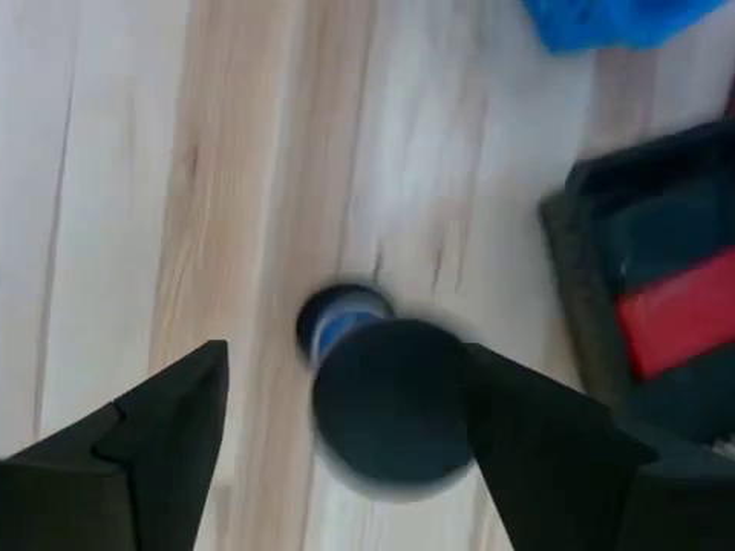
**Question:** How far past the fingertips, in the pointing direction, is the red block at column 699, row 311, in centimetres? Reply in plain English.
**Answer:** The red block at column 699, row 311 lies ahead of the gripper tips, along the gripper axis, by 9.4 cm.

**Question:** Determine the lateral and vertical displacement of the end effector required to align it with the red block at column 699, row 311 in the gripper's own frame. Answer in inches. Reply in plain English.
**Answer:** To line the gripper up with the red block at column 699, row 311 in its own frame, it should move 6.2 in to the right and 1.2 in down.

